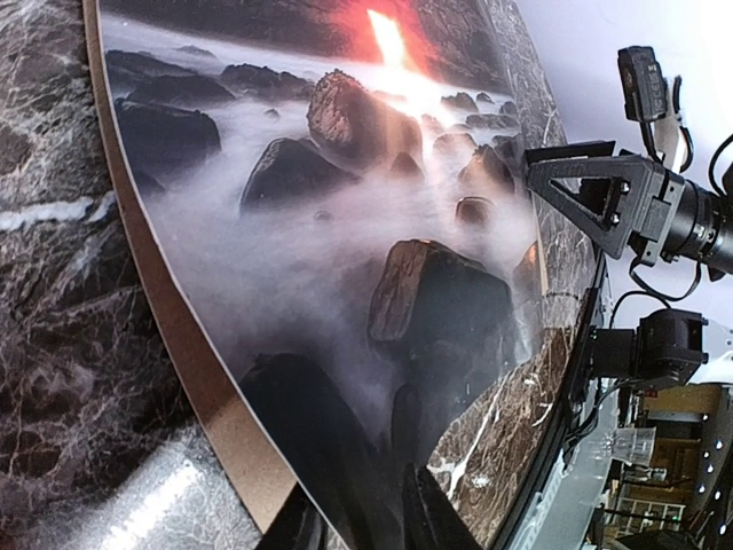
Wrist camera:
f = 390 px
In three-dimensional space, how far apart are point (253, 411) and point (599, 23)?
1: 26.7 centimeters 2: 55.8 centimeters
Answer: 2: 55.8 centimeters
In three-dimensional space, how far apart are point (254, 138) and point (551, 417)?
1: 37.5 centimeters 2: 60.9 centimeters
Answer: 1: 37.5 centimeters
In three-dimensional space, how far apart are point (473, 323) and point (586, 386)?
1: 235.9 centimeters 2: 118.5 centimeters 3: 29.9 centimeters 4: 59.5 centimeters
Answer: 3: 29.9 centimeters
